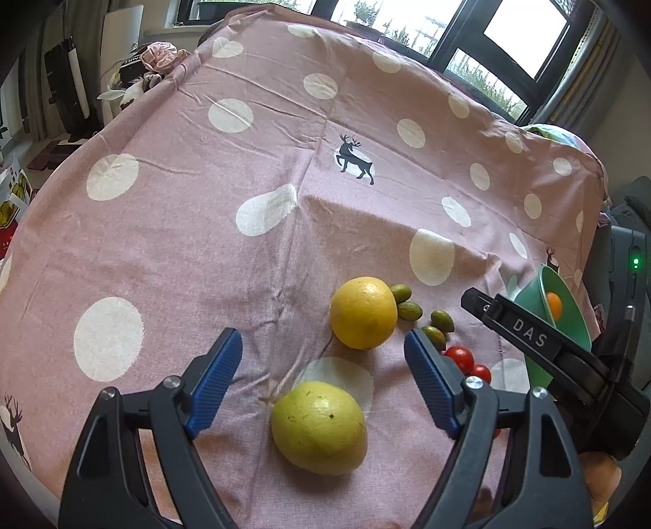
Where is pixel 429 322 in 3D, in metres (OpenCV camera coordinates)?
(0.106, 0.057, 0.237)

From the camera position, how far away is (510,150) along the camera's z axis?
470 millimetres

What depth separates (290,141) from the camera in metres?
0.33

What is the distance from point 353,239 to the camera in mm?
240

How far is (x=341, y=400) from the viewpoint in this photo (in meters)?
0.12

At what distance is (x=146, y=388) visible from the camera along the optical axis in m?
0.12

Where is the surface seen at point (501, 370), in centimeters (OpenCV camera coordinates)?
(19.1, 11.4, 20.5)

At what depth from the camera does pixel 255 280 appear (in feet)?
0.58

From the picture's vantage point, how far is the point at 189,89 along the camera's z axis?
25.6 cm

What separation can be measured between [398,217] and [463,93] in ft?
1.64

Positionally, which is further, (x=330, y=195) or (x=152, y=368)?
(x=330, y=195)

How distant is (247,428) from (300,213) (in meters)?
0.17

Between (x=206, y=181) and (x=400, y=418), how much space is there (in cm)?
29.7

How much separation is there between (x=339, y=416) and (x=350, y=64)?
56.2 centimetres

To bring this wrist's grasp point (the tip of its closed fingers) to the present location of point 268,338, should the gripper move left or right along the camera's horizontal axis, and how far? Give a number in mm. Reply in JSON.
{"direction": "left", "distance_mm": 36}

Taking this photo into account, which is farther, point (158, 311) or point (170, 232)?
point (170, 232)

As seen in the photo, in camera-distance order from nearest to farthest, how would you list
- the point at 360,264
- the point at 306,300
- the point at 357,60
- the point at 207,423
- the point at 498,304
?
1. the point at 207,423
2. the point at 498,304
3. the point at 306,300
4. the point at 360,264
5. the point at 357,60

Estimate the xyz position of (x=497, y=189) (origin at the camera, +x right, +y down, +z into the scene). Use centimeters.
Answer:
(41.5, -18.6, 47.9)

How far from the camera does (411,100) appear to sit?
16.65 inches

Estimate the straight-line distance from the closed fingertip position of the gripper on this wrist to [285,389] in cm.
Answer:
5.7

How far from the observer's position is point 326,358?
0.600 feet

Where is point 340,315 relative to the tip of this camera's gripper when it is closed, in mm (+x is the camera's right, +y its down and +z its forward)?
(10, 0, 42)

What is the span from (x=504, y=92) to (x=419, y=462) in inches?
65.66

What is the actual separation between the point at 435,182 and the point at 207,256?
0.40 m

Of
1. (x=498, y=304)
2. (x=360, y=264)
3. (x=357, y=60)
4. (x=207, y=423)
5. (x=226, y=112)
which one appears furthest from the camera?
(x=357, y=60)

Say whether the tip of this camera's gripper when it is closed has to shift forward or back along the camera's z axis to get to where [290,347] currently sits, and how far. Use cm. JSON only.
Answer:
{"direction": "forward", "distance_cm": 3.6}

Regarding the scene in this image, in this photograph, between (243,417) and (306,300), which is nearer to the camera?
(243,417)
